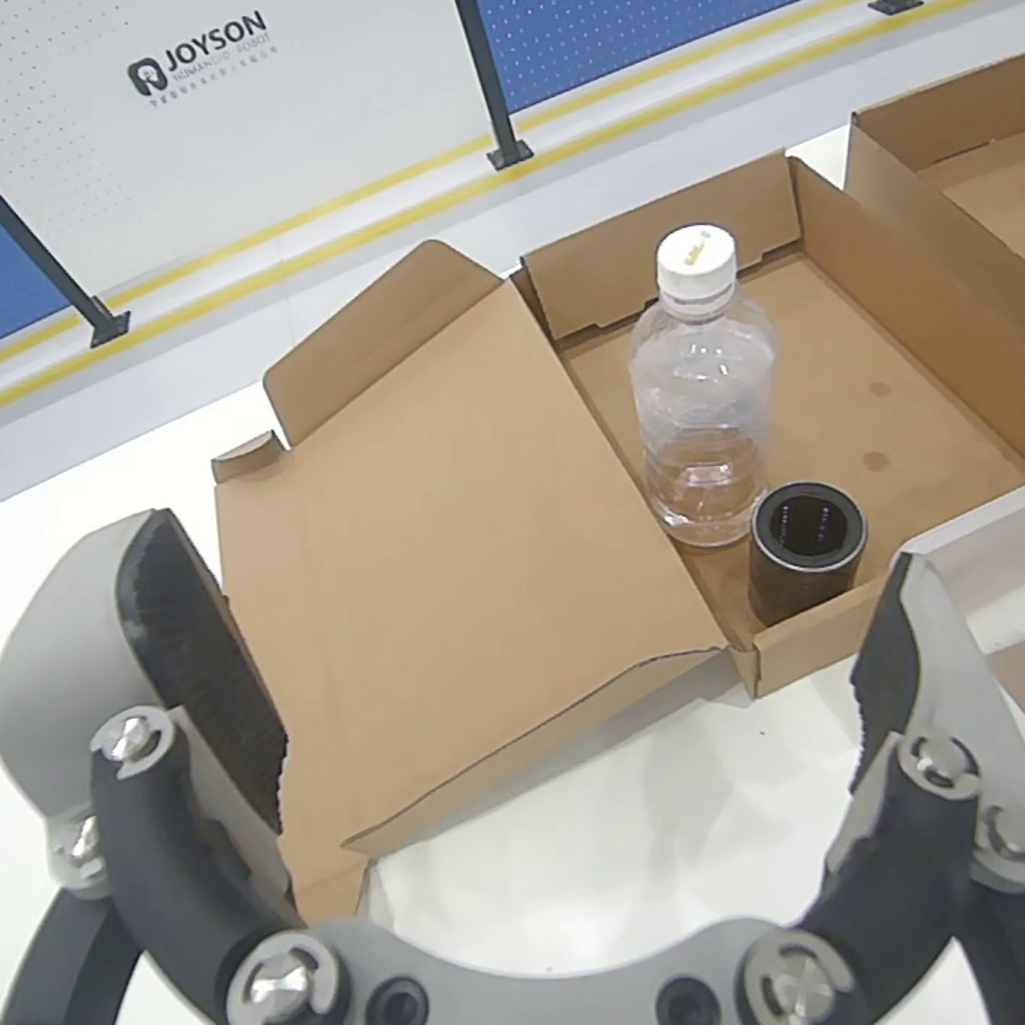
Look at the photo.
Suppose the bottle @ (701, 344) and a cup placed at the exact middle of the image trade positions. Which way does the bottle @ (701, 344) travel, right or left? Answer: left
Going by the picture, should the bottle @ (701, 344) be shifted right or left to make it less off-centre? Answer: left
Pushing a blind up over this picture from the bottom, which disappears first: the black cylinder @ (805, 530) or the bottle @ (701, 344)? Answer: the black cylinder
